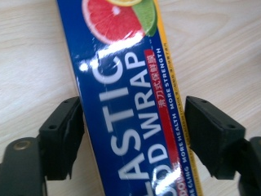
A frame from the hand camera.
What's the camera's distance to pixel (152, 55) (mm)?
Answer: 88 millimetres.
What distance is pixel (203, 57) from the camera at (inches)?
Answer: 6.8 inches.
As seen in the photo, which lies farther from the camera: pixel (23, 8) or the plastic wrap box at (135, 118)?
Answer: Pixel (23, 8).
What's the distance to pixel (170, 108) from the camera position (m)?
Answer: 0.089 metres.
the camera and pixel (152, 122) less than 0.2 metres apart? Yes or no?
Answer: Yes.
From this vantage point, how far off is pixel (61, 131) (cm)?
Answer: 6.8 centimetres.
